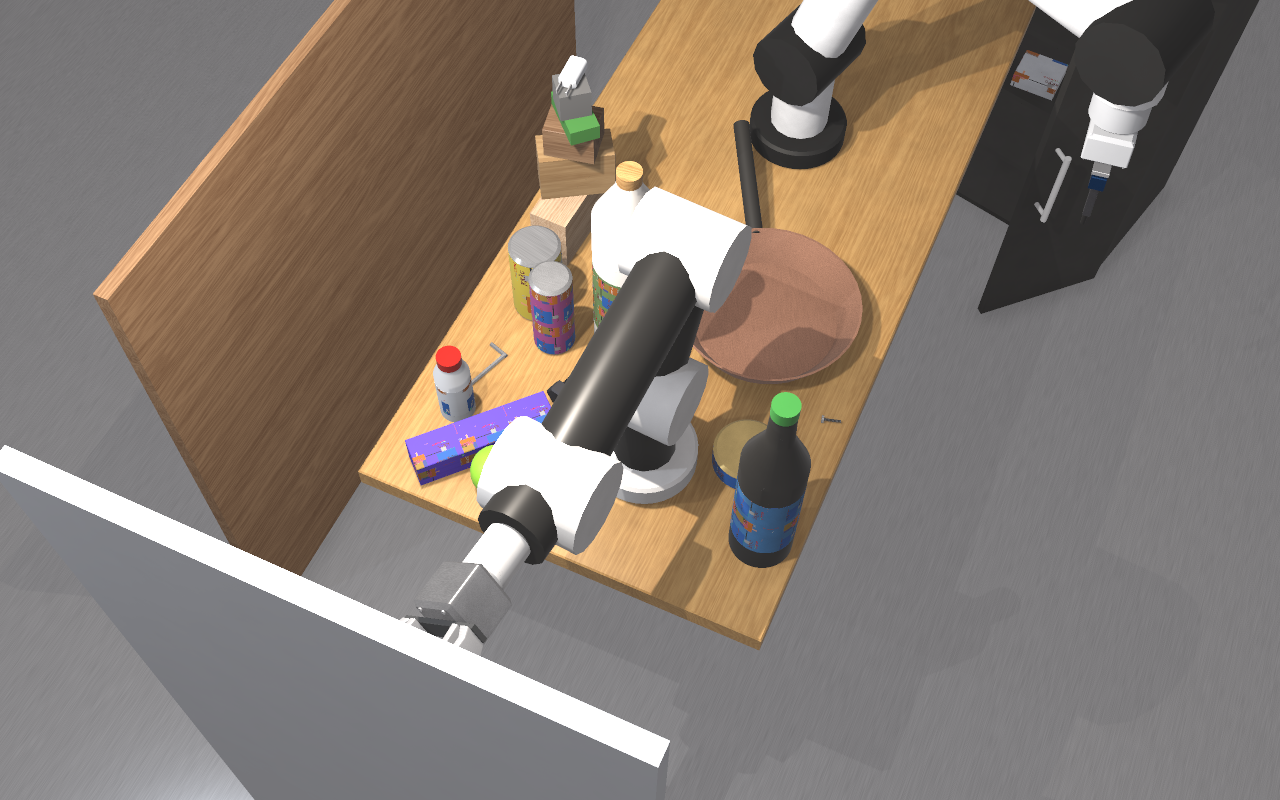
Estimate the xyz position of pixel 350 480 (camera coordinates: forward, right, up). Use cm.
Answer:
(240.4, -50.4, -14.0)

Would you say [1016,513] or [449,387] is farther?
[1016,513]

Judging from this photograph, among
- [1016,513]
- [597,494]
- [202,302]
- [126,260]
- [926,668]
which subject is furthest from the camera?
[1016,513]

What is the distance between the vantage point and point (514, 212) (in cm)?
268.2

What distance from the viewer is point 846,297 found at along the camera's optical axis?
1784 mm

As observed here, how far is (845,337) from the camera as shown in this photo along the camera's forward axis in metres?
1.750

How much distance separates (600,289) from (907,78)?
668mm

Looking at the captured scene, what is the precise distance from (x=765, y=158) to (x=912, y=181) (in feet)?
0.678

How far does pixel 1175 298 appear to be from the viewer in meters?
2.686

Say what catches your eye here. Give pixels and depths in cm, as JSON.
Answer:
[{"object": "block", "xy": [576, 173], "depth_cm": 176.0}, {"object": "hex key", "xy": [493, 364], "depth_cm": 174.9}]

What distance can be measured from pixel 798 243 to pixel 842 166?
185mm

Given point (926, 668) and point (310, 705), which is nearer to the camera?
point (310, 705)

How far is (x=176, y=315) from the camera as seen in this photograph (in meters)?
1.698

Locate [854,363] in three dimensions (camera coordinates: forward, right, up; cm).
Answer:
(176.3, 27.4, 4.7)

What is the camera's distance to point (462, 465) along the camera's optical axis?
1.663 metres

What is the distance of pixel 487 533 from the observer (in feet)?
4.235

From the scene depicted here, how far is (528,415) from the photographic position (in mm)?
1669

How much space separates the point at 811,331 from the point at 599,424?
52.8 cm
